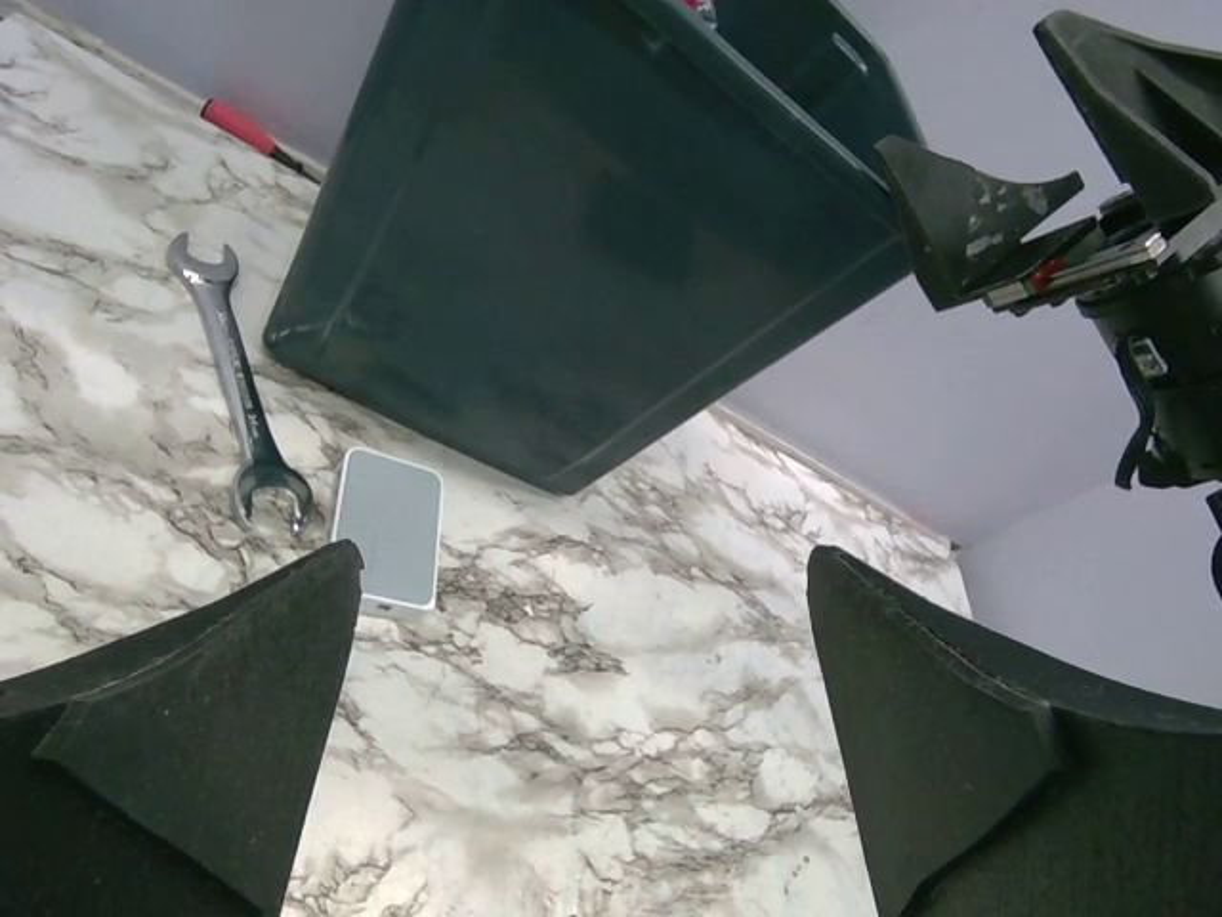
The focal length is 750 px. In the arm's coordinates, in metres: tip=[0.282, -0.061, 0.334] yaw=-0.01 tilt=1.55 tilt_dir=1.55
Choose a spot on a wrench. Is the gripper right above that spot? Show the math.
Wrench: at (264, 469)
Where the gripper would land: (194, 848)
Gap right in the picture ≈ -0.031 m, ignoring height (the point only appears right of the landing spot because of the viewpoint)
Gap up in the picture ≈ 0.206 m
Picture right, in the arm's axes = (cos(yaw), sin(yaw)) = (cos(-0.01), sin(-0.01)) = (1.000, -0.010)
Picture up, in the arm's axes = (-sin(yaw), cos(yaw)) = (0.010, 1.000)
Move = gap right × picture right + gap up × picture up = -0.031 × (1.000, -0.010) + 0.206 × (0.010, 1.000) = (-0.029, 0.206) m
Goal = tip + move = (0.282, -0.061) + (-0.029, 0.206) = (0.253, 0.145) m
Length of the move = √((-0.029)² + 0.206²) = 0.208 m
Lined up (within 0.02 m)? 0.208 ≥ 0.02, so no
